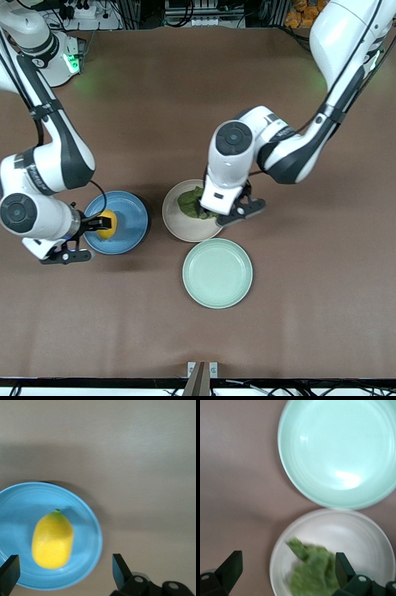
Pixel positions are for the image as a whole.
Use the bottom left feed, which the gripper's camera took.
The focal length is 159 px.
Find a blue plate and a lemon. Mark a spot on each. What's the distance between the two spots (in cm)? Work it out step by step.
Blue plate: at (2, 522), depth ≈ 26.0 cm
Lemon: at (52, 541), depth ≈ 20.9 cm
Difference in the image plane ≈ 9.3 cm
Depth difference = 26.0 − 20.9 = 5.1 cm
Straight-line distance = √(difference in the image plane² + depth difference²) = √(9.3² + 5.1²) = 10.6 cm
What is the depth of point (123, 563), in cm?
12.8
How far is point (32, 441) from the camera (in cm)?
23.4
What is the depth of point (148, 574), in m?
0.294
